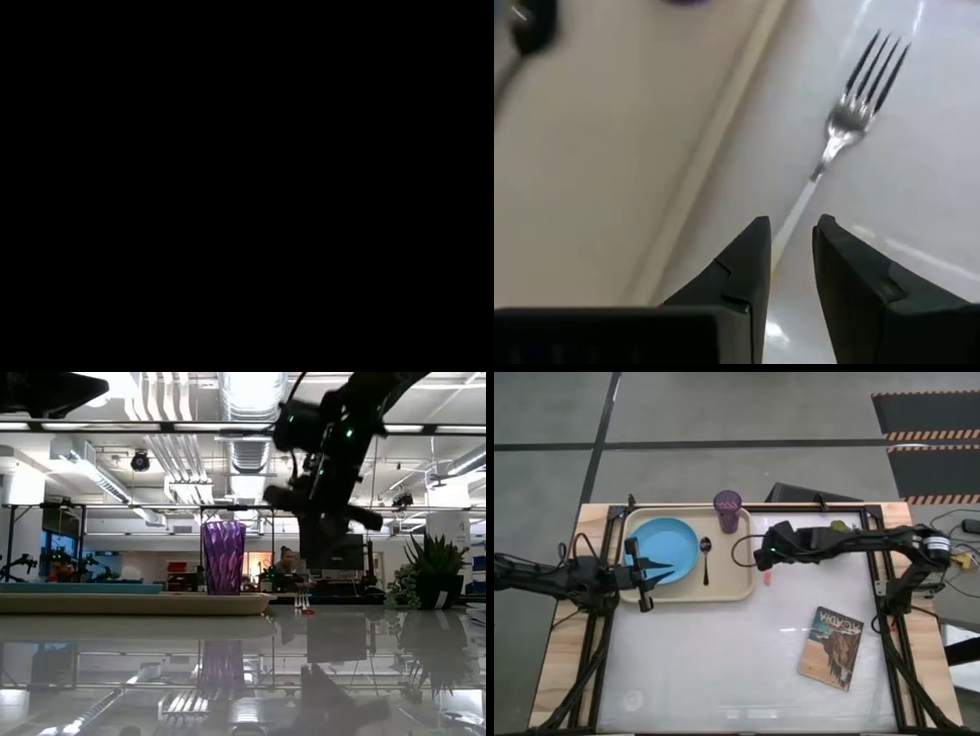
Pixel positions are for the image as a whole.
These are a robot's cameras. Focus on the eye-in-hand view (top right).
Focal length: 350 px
**Question:** What distance separates point x=953, y=73 from the camera? Report lengths in millimetres.
**Answer:** 216 millimeters

**Question:** Let me know the depth of the fork at x=853, y=104. Report lengths in millimetres.
**Answer:** 223 millimeters

**Question:** delta depth point x=638, y=67 vs point x=798, y=303? Report lengths in millimetres.
**Answer:** 53 millimeters

**Question:** Would you say point x=787, y=262 is behind point x=495, y=105, depth-wise, from the camera's view?
**Answer:** nope

**Question:** If I'm looking through this camera, how far away is point x=944, y=257? Report lengths in millimetres.
**Answer:** 196 millimeters

